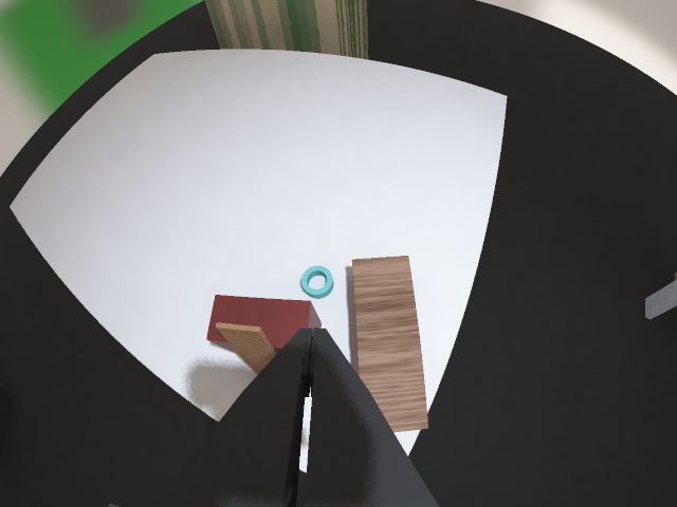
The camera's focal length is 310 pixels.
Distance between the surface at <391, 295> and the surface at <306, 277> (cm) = 14.3
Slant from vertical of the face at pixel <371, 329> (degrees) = 90
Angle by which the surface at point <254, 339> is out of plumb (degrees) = 12
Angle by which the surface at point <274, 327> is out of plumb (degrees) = 90
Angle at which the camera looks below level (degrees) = 62
